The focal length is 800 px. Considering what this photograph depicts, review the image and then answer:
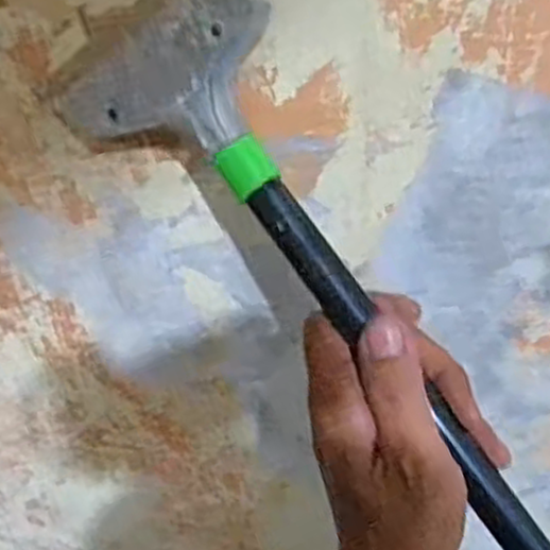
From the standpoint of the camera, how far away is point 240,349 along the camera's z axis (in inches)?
17.64

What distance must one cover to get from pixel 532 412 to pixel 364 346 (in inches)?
6.44

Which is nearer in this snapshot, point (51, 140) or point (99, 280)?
point (51, 140)

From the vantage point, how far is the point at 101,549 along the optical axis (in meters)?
0.600

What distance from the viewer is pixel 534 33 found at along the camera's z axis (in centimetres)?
31.7

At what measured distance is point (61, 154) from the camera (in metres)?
0.402

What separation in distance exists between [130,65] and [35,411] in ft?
0.820

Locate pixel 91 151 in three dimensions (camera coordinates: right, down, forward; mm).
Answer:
(-81, -54, 396)

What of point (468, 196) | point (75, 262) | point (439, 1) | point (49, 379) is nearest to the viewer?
point (439, 1)

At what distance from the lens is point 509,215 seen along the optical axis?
0.363 metres

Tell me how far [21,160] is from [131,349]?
115 mm

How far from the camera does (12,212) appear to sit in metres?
0.428

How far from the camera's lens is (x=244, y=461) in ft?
1.640

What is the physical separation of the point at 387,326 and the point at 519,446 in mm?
179

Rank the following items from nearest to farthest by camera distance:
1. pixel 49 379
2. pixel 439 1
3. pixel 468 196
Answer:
pixel 439 1, pixel 468 196, pixel 49 379

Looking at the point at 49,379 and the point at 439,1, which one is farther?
the point at 49,379

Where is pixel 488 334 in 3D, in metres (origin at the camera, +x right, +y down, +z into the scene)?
(0.111, 0.031, 0.403)

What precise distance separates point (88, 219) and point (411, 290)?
16.2 centimetres

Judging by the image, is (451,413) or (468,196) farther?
(468,196)

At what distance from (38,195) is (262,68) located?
0.136m

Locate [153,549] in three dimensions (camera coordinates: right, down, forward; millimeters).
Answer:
(-88, 202, 586)

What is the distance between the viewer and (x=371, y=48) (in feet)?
1.102

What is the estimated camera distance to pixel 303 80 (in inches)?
13.79
